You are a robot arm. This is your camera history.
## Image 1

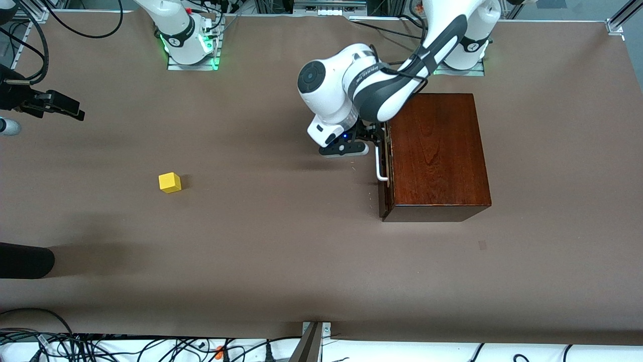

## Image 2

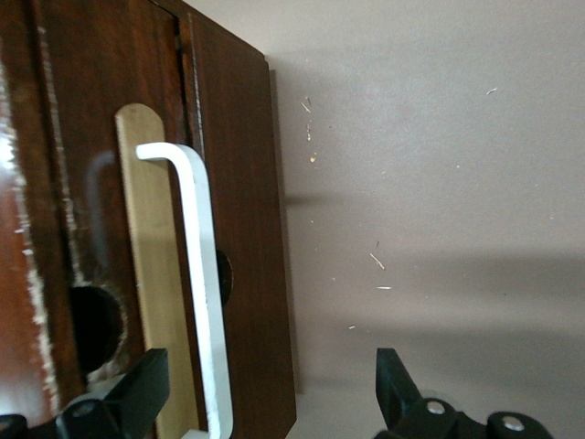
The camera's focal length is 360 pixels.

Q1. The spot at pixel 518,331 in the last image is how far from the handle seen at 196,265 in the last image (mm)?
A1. 237 mm.

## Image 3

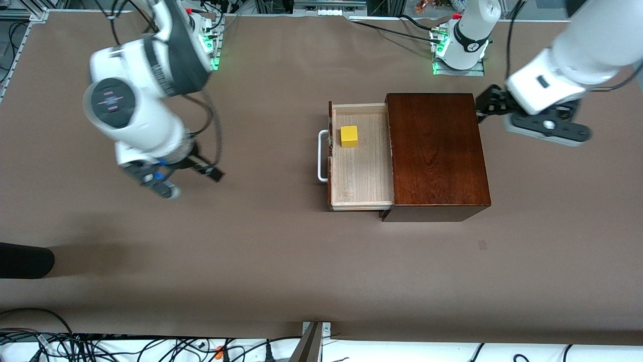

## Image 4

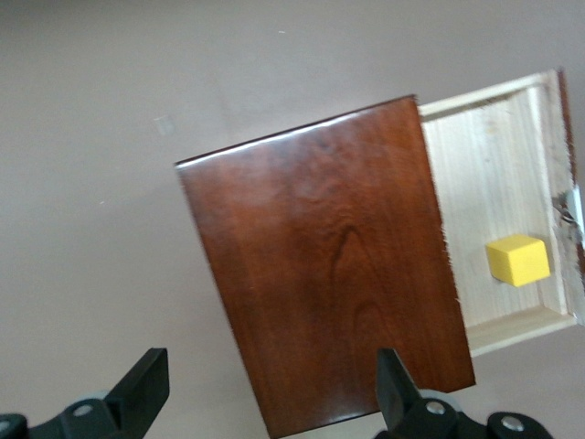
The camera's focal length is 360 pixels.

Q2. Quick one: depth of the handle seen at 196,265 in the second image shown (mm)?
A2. 168 mm.

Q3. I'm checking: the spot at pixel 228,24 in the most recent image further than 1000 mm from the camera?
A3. Nope.

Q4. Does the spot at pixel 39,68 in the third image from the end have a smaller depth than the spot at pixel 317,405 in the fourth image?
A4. Yep.

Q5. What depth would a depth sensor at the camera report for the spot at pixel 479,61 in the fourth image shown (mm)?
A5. 549 mm.

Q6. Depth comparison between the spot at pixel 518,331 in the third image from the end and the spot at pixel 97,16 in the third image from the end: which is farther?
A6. The spot at pixel 518,331 in the third image from the end.

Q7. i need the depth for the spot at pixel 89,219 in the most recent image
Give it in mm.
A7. 577 mm.

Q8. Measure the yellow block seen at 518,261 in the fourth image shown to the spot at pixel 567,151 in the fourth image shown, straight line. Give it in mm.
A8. 141 mm.

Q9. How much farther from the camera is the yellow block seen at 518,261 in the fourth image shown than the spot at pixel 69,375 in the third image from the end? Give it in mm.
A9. 303 mm.

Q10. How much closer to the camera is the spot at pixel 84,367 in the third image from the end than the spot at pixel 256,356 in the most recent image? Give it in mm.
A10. 254 mm.

